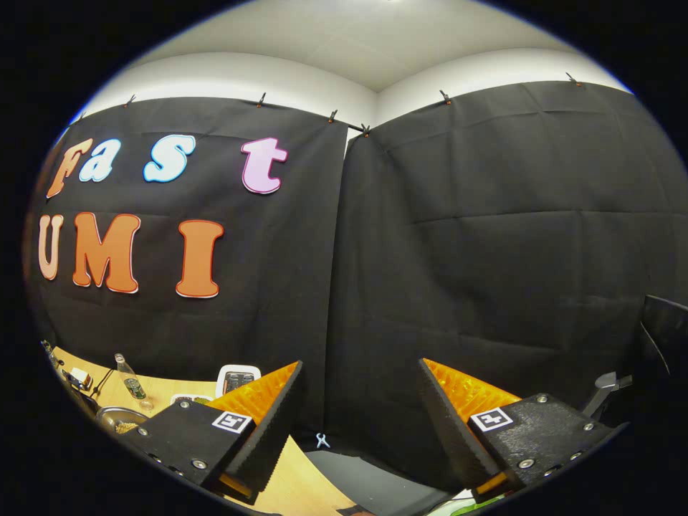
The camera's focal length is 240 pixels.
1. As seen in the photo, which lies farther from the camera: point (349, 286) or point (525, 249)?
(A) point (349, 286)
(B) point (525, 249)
A
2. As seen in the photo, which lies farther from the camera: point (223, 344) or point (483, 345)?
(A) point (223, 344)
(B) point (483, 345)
A
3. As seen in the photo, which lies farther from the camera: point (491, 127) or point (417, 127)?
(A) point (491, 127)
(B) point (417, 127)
B
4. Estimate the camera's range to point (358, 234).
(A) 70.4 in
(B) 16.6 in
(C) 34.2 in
C
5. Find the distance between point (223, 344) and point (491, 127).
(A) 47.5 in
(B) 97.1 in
A
